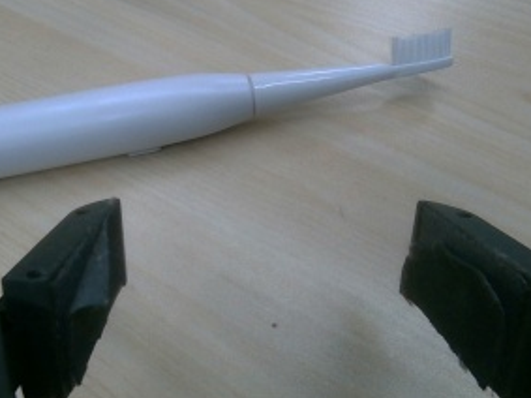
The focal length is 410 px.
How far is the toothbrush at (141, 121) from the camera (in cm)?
14.7
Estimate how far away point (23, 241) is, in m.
0.143
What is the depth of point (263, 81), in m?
0.152
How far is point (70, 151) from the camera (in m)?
0.147
